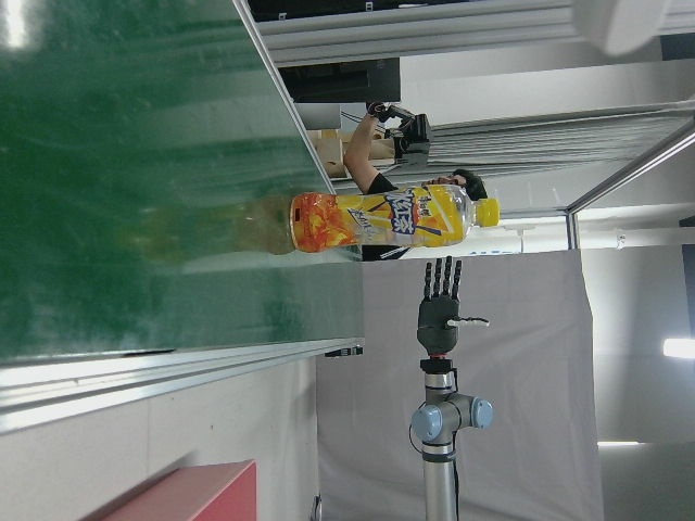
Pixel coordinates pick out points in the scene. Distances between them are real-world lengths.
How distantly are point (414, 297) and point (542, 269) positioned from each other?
457mm

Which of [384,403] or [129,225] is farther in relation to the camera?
[384,403]

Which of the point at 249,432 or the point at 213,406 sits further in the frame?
the point at 249,432

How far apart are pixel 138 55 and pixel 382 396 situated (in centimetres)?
162.3

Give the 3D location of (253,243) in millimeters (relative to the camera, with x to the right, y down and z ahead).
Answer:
(-75, -13, 391)

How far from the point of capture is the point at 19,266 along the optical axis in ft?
0.483

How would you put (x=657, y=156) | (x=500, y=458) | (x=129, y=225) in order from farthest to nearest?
1. (x=500, y=458)
2. (x=657, y=156)
3. (x=129, y=225)

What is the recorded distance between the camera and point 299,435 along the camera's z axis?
1.448m

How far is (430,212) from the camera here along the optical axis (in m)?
0.552

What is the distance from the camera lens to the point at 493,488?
163.0cm

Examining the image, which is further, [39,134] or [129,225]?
[129,225]

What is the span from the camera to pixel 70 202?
0.170 metres

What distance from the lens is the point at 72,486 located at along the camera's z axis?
0.471m

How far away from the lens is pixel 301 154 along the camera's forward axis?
62.7cm

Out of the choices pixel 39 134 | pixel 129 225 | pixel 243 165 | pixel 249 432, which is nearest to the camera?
pixel 39 134

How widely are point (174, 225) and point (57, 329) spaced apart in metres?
0.097

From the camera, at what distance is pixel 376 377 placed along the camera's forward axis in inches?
68.66

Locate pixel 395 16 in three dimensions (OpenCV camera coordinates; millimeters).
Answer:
(60, -314, 646)

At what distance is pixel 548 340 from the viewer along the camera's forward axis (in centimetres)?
170.2

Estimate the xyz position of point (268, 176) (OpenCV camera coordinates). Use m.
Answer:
(-0.072, -0.075, 0.449)

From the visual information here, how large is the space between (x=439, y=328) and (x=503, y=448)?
0.590 metres

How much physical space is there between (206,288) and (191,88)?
11.3cm

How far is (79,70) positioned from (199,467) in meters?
0.630
